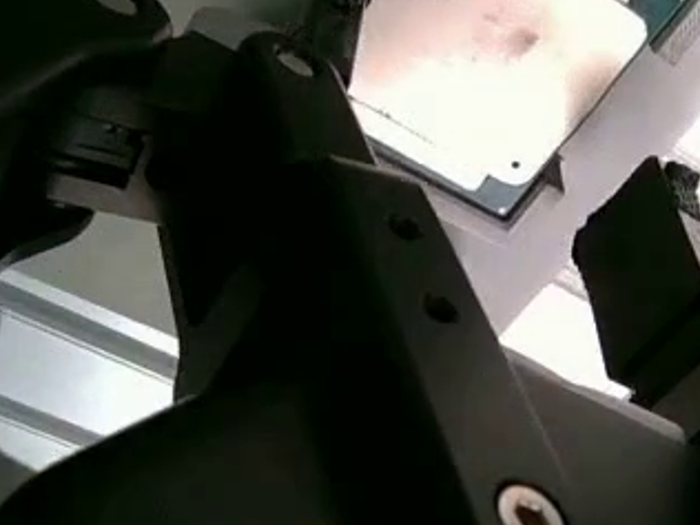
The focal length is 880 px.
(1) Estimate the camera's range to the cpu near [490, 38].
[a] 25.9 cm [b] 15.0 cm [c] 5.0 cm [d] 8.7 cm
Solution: [b] 15.0 cm
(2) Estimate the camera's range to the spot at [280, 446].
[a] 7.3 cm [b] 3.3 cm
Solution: [a] 7.3 cm
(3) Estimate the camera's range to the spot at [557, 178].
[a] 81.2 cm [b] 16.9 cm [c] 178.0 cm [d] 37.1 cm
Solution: [b] 16.9 cm
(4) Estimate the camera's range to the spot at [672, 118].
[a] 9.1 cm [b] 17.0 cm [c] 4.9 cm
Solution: [b] 17.0 cm
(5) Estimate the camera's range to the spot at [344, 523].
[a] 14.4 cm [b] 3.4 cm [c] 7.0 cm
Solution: [c] 7.0 cm
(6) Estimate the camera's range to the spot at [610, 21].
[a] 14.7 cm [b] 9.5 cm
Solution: [a] 14.7 cm
